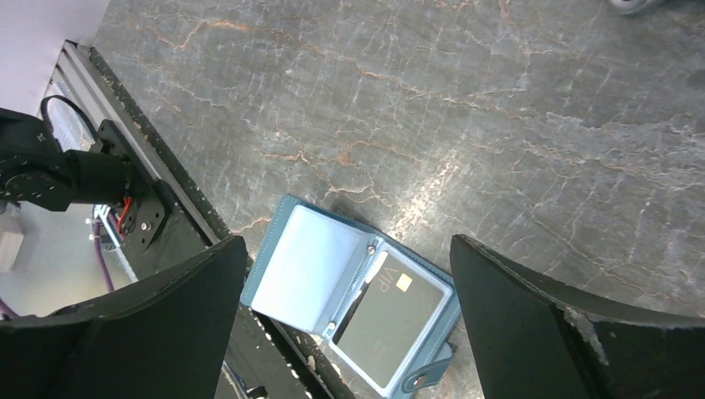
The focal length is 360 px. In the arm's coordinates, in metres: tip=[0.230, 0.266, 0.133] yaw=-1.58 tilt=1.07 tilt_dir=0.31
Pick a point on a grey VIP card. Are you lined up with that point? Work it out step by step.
Grey VIP card: pixel (392, 309)
Going straight down, the gripper lands at: (435, 239)
Gap right in the picture ≈ -0.030 m
Gap up in the picture ≈ -0.050 m
Picture right, in the arm's axes = (cos(yaw), sin(yaw)) = (cos(-1.58), sin(-1.58)) = (-0.009, -1.000)
Picture up, in the arm's axes = (-sin(yaw), cos(yaw)) = (1.000, -0.009)
Move = gap right × picture right + gap up × picture up = -0.030 × (-0.009, -1.000) + (-0.050) × (1.000, -0.009) = (-0.050, 0.030) m
Target = tip + move = (0.230, 0.266) + (-0.050, 0.030) = (0.180, 0.296) m
Distance to move = √((-0.050)² + 0.030²) = 0.058 m
Lined up (within 0.02 m)? 0.058 ≥ 0.02, so no
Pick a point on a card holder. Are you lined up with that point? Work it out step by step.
Card holder: pixel (322, 251)
Going straight down, the gripper lands at: (435, 239)
Gap right in the picture ≈ -0.079 m
Gap up in the picture ≈ -0.009 m
Picture right, in the arm's axes = (cos(yaw), sin(yaw)) = (cos(-1.58), sin(-1.58)) = (-0.009, -1.000)
Picture up, in the arm's axes = (-sin(yaw), cos(yaw)) = (1.000, -0.009)
Move = gap right × picture right + gap up × picture up = -0.079 × (-0.009, -1.000) + (-0.009) × (1.000, -0.009) = (-0.008, 0.079) m
Target = tip + move = (0.230, 0.266) + (-0.008, 0.079) = (0.222, 0.345) m
Distance to move = √((-0.008)² + 0.079²) = 0.079 m
Lined up (within 0.02 m)? 0.079 ≥ 0.02, so no
